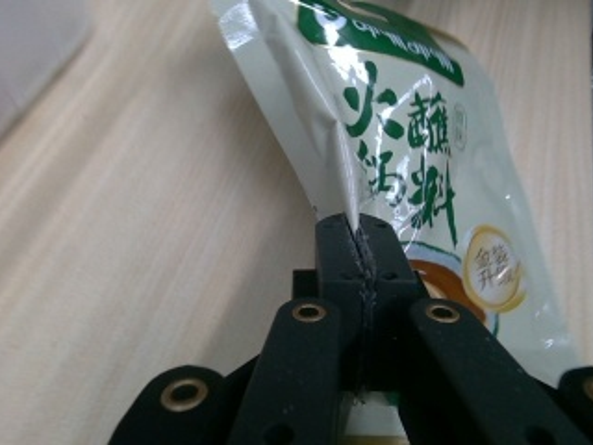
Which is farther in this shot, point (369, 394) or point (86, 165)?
point (86, 165)

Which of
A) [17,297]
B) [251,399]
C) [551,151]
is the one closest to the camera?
[251,399]

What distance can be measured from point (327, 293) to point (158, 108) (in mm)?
119

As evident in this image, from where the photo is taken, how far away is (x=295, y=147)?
0.368ft

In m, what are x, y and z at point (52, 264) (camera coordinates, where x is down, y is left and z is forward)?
(0.014, 0.079, 0.133)

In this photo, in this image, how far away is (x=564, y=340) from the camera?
5.33 inches

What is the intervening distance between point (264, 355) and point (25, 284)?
4.15 inches

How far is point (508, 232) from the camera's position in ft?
0.47

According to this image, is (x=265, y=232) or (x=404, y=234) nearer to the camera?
(x=404, y=234)

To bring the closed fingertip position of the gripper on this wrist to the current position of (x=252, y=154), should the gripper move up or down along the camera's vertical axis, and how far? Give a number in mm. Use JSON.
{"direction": "up", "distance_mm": 34}

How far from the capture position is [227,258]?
139mm

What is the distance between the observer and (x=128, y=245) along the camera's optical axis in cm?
13.8

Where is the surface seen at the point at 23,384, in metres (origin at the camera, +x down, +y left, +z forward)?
(0.046, 0.078, 0.118)

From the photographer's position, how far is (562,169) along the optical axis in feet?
0.55

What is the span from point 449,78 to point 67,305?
0.478 feet

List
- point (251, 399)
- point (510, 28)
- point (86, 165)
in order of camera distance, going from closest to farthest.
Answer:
point (251, 399)
point (86, 165)
point (510, 28)

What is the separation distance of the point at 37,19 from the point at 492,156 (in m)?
0.17

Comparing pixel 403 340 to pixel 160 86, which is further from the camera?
pixel 160 86

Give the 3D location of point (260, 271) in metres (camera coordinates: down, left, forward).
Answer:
(0.017, 0.012, 0.138)

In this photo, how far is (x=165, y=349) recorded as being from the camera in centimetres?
12.5

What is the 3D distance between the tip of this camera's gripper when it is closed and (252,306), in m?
0.04

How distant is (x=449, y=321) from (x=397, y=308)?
0.040 feet

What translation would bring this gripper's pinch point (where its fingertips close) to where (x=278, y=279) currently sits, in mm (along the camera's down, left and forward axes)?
(12, 21, 24)

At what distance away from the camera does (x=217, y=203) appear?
0.15m

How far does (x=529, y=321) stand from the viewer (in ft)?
0.44

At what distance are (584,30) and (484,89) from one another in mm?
97

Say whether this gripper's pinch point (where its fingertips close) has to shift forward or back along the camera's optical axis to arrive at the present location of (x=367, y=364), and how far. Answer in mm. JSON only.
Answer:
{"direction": "back", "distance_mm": 32}
